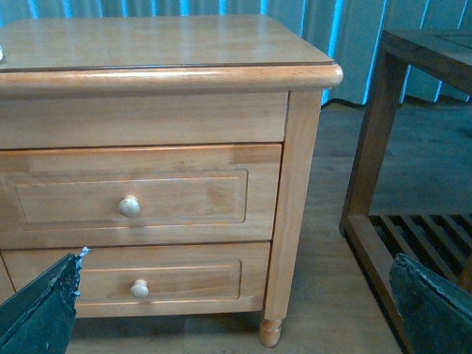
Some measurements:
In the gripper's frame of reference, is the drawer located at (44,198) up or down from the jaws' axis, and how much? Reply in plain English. For the arm to point straight at the drawer located at (44,198), its up/down shift in the gripper's frame is 18.5 centimetres down.
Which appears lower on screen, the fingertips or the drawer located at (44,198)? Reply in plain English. The fingertips are lower in the image.
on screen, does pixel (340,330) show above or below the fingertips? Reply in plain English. Pixel (340,330) appears below the fingertips in the image.
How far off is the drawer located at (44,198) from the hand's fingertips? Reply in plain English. Right now, the drawer located at (44,198) is 41.6 centimetres from the gripper tips.
